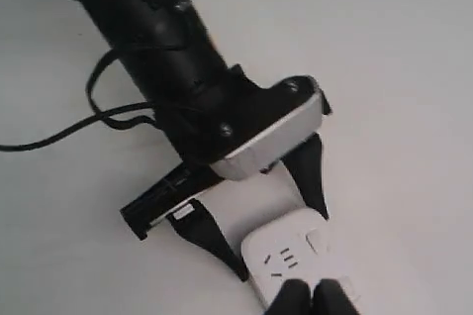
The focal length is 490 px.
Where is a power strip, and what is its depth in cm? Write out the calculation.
Location: (291, 248)
Edge pixels: (252, 283), (335, 251)
Apparent size = sqrt((335 - 252)**2 + (283 - 251)**2) = 89 px
Physical size ~ 6.5 cm
Distance = focal length * physical size / apparent size = 490 * 6.5 / 89 = 35.8 cm
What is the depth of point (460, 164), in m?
0.455
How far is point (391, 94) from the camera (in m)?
0.483
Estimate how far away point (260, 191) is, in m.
0.408
